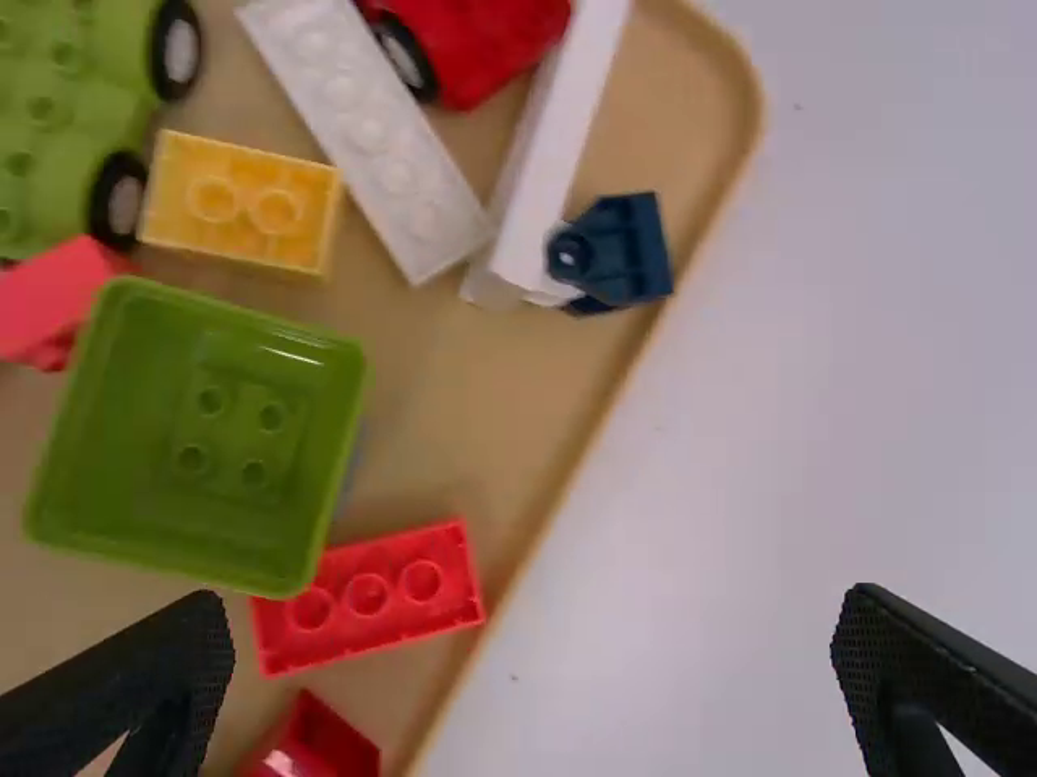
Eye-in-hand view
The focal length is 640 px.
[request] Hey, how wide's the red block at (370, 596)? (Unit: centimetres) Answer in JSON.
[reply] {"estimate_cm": 3.1}
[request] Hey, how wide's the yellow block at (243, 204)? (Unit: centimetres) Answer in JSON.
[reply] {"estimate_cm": 3.3}
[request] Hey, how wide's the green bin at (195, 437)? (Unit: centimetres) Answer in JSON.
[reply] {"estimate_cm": 6.4}
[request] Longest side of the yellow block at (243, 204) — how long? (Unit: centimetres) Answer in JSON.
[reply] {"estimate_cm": 5.0}
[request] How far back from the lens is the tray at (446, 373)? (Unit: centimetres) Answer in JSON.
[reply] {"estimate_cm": 20.6}
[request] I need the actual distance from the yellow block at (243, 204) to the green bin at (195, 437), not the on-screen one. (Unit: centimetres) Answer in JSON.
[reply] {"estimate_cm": 6.6}
